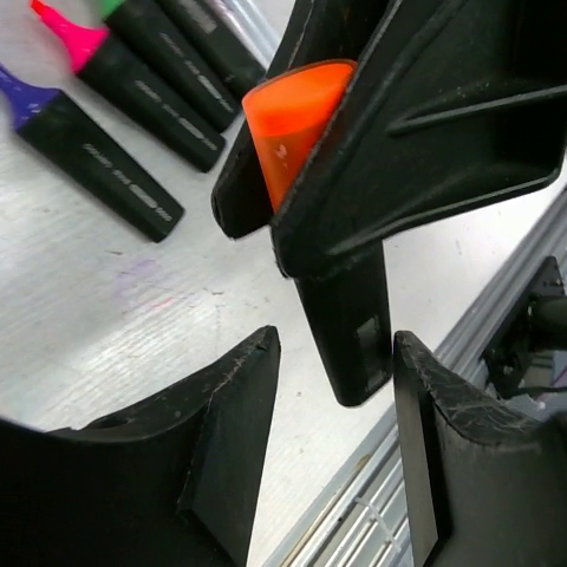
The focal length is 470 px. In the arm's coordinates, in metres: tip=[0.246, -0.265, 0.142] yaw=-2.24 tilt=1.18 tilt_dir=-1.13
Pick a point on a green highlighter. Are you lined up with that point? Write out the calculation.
Green highlighter: at (138, 23)
Going straight down, the gripper lands at: (158, 335)
Gap right in the image ≈ -0.026 m
Gap up in the image ≈ 0.146 m
Image right, in the arm's axes = (cos(yaw), sin(yaw)) = (cos(-2.24), sin(-2.24)) = (-0.620, -0.784)
Image up, in the arm's axes = (-sin(yaw), cos(yaw)) = (0.784, -0.620)
Move = gap right × image right + gap up × image up = -0.026 × (-0.620, -0.784) + 0.146 × (0.784, -0.620) = (0.131, -0.070) m
New position = tip + move = (0.246, -0.265) + (0.131, -0.070) = (0.377, -0.335) m
Distance to move = √(0.131² + (-0.070)²) = 0.149 m
Lined up (within 0.02 m)? 0.149 ≥ 0.02, so no
